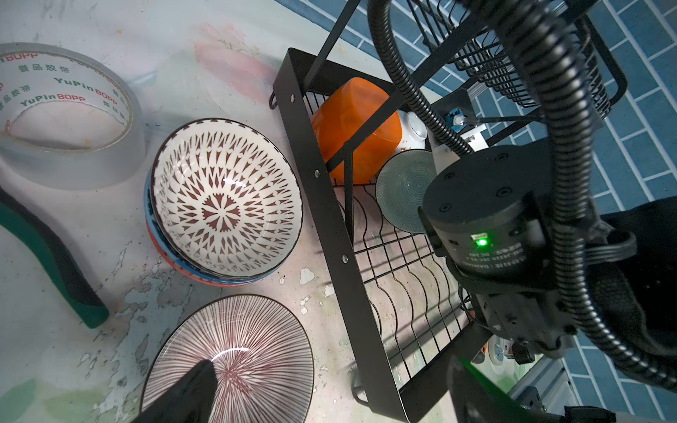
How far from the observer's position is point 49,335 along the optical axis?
0.542ft

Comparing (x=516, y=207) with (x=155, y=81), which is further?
(x=155, y=81)

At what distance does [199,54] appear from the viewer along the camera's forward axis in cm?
30.2

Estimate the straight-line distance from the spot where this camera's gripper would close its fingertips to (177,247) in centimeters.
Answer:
11.4

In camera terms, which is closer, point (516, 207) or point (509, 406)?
point (509, 406)

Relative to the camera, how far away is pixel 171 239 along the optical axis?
144 millimetres

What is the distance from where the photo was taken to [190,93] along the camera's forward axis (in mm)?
280

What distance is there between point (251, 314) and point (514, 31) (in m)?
0.22

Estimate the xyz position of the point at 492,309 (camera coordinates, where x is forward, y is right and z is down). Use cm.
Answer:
(15.8, 10.9, 4.9)

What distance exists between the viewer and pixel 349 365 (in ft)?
0.93

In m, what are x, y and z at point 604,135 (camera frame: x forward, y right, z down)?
(0.542, 0.627, -0.205)

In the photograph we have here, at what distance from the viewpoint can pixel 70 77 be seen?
0.20 m

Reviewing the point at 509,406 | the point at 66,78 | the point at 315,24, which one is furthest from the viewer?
the point at 315,24

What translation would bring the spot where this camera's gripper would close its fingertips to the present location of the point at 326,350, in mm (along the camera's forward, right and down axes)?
(180, -3, 77)

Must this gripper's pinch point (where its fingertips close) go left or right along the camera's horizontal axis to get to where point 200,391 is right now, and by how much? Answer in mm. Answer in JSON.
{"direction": "left", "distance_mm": 43}

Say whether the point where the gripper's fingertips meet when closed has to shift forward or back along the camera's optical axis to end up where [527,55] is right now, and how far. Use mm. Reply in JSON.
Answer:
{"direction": "back", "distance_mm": 28}

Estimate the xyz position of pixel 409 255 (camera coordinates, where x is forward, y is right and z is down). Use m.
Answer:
(0.401, 0.136, 0.039)

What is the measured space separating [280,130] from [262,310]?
236 mm

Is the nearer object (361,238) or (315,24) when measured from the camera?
(361,238)

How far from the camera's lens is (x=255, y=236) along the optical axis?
0.736 ft

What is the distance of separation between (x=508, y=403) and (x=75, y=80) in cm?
33.6

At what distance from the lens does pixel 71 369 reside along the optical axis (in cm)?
16.6

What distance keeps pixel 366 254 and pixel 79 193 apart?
310 millimetres

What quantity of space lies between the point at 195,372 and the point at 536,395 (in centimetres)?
65.0

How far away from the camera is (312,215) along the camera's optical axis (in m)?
0.29

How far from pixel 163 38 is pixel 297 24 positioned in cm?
25.2

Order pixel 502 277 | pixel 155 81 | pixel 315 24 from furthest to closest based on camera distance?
pixel 315 24
pixel 155 81
pixel 502 277
